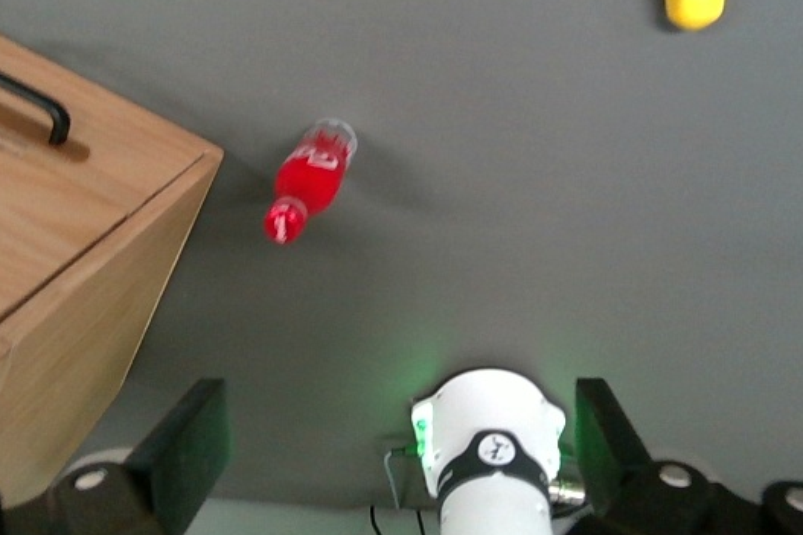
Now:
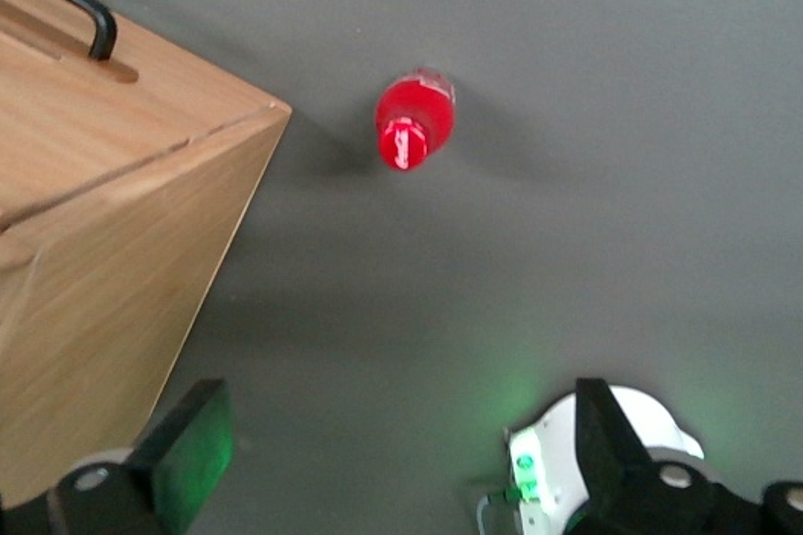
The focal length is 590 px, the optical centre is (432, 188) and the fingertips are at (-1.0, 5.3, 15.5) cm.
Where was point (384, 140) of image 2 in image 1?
[269, 220]
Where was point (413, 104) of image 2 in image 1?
[295, 186]
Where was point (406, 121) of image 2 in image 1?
[284, 208]
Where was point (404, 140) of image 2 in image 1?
[281, 224]
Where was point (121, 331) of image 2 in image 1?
[83, 350]
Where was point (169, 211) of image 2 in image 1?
[111, 274]
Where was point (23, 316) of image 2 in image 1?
[8, 376]
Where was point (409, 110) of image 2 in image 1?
[293, 190]
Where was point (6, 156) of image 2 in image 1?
out of view
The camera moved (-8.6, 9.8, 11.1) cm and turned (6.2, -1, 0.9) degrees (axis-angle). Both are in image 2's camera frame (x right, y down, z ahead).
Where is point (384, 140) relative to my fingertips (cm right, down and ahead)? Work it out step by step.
Same point in image 1: (269, 220)
Lens distortion: small
Corrected for the turn = (269, 220) rotated by (-6.2, 1, -0.9) degrees = (279, 287)
Disparity in y = 287 - 140 = 147 px
Pixels from centre = 287 - 188 = 99 px
Depth = (focal length * move down - pixels from centre * move ahead) / disparity = (590 * 9.8 - 99 * 11.1) / 147 = (5782 - 1098.9) / 147 = 4683.1 / 147 = 31.9 cm
Right of the camera = (x - centre x) * depth / focal length = (384 - 432) * 31.9 / 590 = -2.6 cm
Down from the camera = (y - centre y) * depth / focal length = (140 - 188) * 31.9 / 590 = -2.6 cm
Offset = (right, down, depth) - fingertips = (-2.6, -2.6, 31.9) - (-1.0, 5.3, 15.5) = (-1.6, -7.9, 16.4) cm
Is that point where the fingertips would close? no
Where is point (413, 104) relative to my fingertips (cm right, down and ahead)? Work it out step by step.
Same point in image 1: (295, 186)
Lens distortion: small
Corrected for the turn = (295, 186) rotated by (-6.2, 1, -0.9) degrees = (306, 252)
Disparity in y = 252 - 104 = 148 px
Pixels from centre = 252 - 188 = 64 px
Depth = (focal length * move down - pixels from centre * move ahead) / disparity = (590 * 9.8 - 64 * 11.1) / 148 = (5782 - 710.4) / 148 = 5071.6 / 148 = 34.3 cm
Right of the camera = (x - centre x) * depth / focal length = (413 - 432) * 34.3 / 590 = -1.1 cm
Down from the camera = (y - centre y) * depth / focal length = (104 - 188) * 34.3 / 590 = -4.9 cm
Offset = (right, down, depth) - fingertips = (-1.1, -4.9, 34.3) - (-1.0, 5.3, 15.5) = (-0.1, -10.2, 18.8) cm
Is that point where the fingertips would close? no
